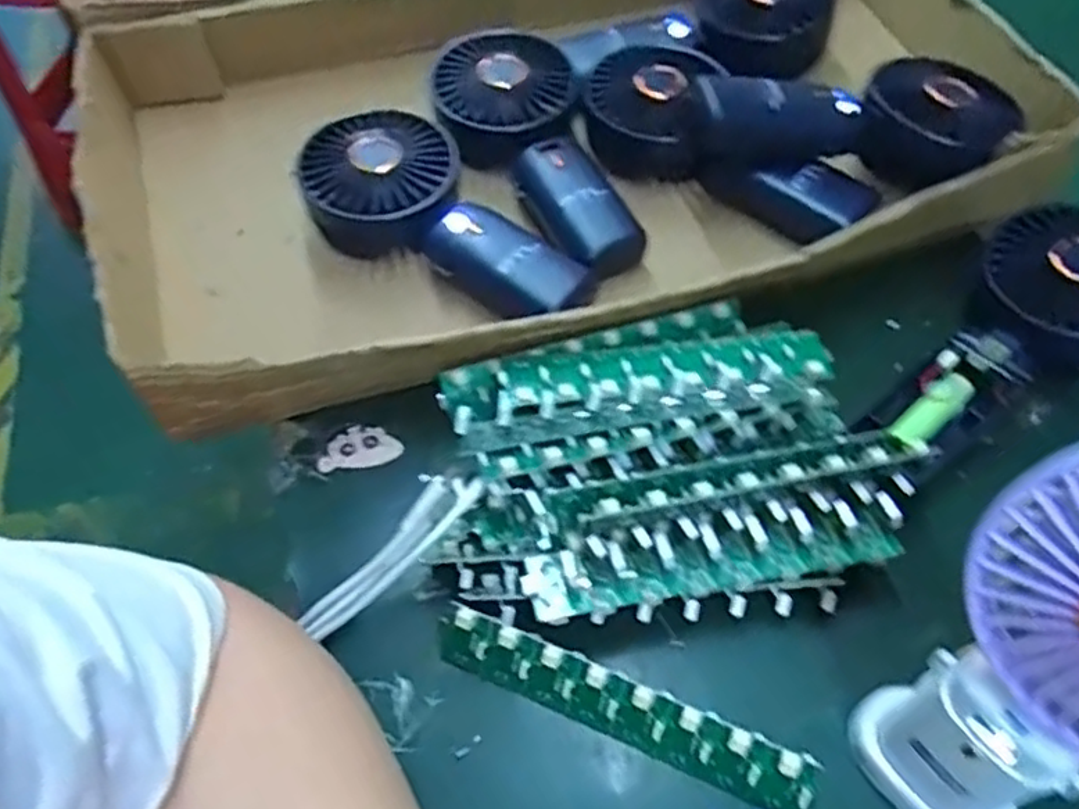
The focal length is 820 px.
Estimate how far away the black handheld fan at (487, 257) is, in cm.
45.7
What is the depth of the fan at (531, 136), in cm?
48.4
